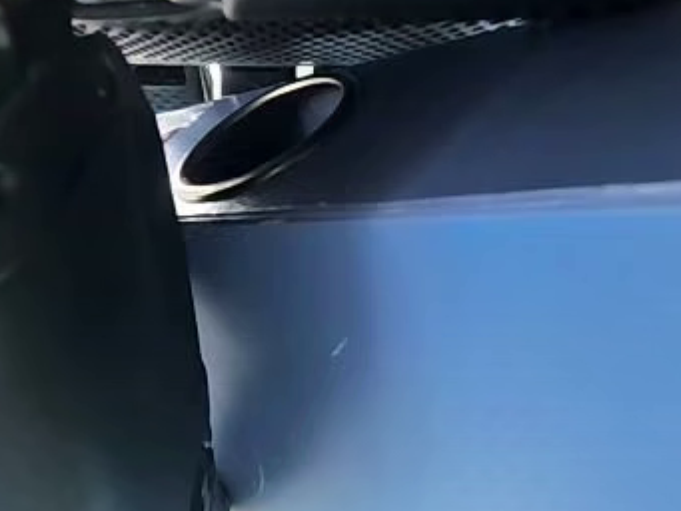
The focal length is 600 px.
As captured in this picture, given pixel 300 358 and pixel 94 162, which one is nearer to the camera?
pixel 94 162

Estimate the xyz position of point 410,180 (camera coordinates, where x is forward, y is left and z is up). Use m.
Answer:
(0.065, -0.007, 0.008)

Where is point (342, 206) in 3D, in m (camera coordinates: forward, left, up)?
(0.067, 0.000, 0.006)

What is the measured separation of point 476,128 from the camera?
68 mm

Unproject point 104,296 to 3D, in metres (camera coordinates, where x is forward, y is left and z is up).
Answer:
(0.055, 0.022, -0.004)

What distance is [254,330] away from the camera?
83mm

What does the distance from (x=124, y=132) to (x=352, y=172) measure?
25 millimetres

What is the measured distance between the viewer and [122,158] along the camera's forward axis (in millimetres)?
55

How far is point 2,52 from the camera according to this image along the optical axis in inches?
1.81

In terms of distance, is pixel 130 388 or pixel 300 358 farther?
pixel 300 358

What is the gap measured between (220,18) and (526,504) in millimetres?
69

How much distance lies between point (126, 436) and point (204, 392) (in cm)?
2.2

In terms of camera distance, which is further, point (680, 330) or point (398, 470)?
point (398, 470)

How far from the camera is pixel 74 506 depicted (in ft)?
0.198

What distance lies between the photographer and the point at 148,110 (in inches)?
2.36

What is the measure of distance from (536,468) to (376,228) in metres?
0.033

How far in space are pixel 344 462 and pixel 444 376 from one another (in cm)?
2.7

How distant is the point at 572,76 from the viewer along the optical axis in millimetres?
66

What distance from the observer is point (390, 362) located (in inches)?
2.89

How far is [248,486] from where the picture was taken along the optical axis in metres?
0.109
